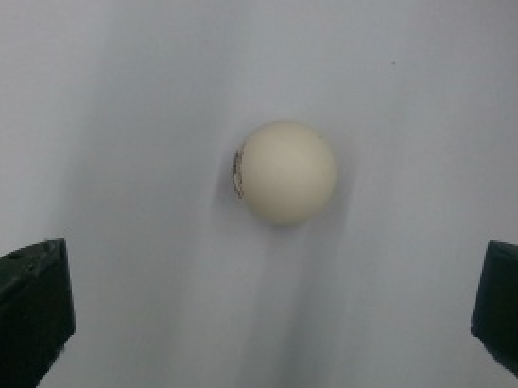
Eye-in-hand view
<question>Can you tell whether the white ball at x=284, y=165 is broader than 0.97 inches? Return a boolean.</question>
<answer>True</answer>
